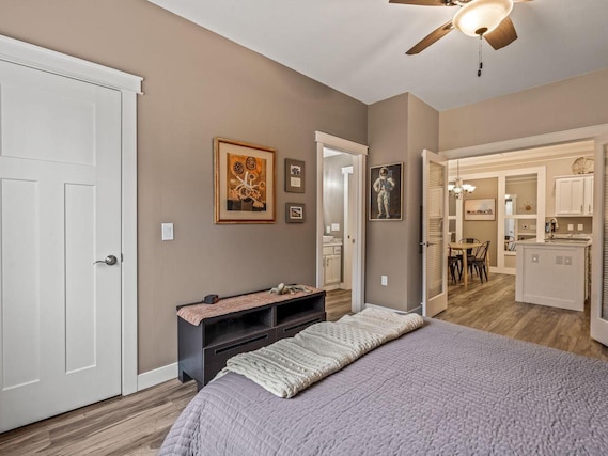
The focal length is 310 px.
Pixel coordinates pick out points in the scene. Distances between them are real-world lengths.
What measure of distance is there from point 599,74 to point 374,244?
286 cm

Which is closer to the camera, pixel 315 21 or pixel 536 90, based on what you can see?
pixel 315 21

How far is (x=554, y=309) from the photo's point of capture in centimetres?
430

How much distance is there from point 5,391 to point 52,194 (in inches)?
44.3

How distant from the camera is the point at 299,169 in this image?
127 inches

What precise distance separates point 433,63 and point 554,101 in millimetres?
1526

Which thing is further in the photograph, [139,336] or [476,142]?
[476,142]

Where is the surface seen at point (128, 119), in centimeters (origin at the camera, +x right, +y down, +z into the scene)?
(-119, -74, 212)

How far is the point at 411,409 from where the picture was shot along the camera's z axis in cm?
95

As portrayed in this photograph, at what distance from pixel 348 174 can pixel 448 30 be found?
3.39 metres

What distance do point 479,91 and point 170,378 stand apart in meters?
4.30

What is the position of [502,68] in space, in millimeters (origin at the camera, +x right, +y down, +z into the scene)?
(1998, -1603, 3143)

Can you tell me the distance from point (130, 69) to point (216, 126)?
681mm

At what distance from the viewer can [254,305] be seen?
2.40 metres

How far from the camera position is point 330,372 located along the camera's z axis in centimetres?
118

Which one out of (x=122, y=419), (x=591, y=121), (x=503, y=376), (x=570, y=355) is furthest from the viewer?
(x=591, y=121)

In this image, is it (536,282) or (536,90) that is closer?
(536,90)

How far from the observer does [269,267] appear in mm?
2995

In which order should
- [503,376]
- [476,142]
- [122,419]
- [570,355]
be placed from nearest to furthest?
[503,376] < [570,355] < [122,419] < [476,142]

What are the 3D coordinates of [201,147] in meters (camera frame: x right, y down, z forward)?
(-0.81, -0.64, 2.49)

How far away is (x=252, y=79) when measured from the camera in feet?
9.28

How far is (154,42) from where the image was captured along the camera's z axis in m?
2.25

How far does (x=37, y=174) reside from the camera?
182 centimetres
